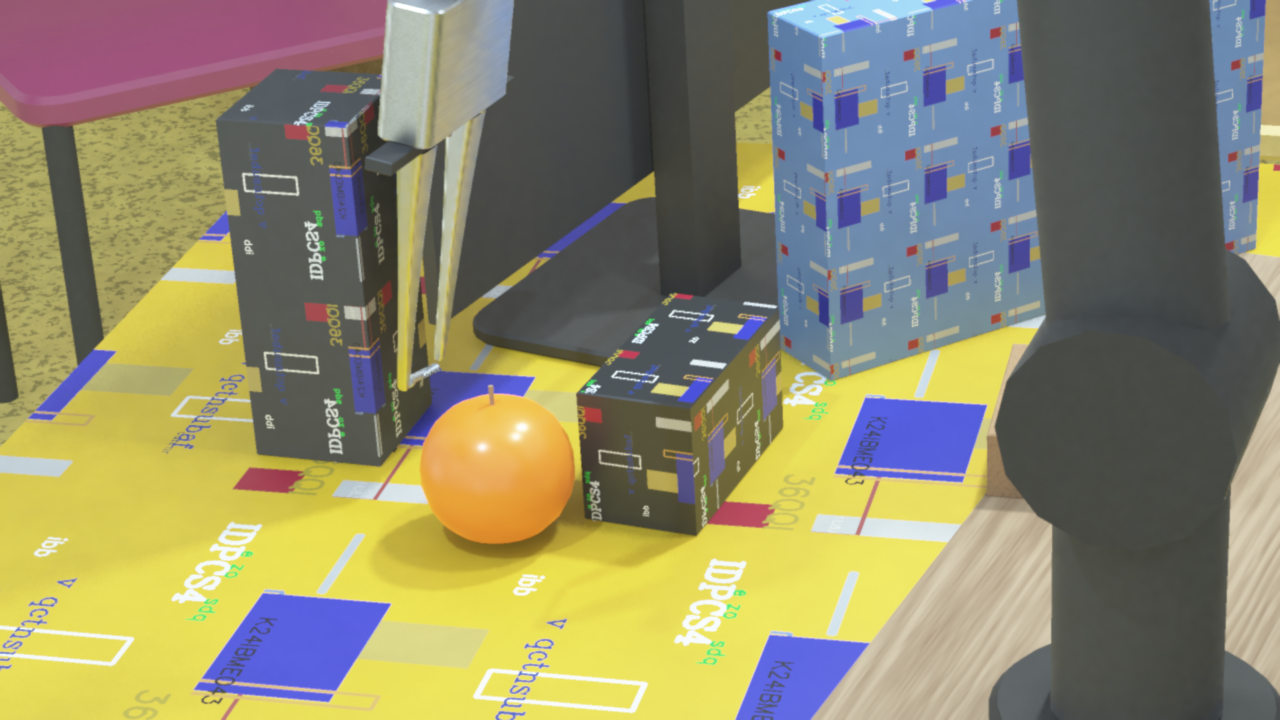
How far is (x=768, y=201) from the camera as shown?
6.101 ft

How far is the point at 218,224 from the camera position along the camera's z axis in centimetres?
187.4

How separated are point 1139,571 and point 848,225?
1.474ft

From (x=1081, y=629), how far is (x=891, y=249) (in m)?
0.444

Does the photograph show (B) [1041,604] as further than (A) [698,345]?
No

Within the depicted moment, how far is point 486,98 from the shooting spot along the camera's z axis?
1260 mm

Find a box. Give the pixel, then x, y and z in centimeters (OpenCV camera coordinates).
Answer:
(936, 171), at (16.3, -10.3, 160.4)

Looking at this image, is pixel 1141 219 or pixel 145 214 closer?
pixel 1141 219

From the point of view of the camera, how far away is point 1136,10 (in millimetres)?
1079

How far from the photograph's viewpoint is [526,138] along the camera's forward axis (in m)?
1.549

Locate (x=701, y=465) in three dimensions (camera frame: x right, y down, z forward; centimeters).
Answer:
(3.1, 5.3, 146.0)

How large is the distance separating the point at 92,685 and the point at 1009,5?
24.17 inches

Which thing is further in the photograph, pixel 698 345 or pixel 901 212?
pixel 901 212

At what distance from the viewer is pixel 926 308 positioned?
64.37 inches

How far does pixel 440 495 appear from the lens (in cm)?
144.3

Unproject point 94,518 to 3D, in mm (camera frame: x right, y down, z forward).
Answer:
(-284, 82, 1520)

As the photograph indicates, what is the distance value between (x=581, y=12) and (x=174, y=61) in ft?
3.803

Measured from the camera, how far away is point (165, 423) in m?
1.616
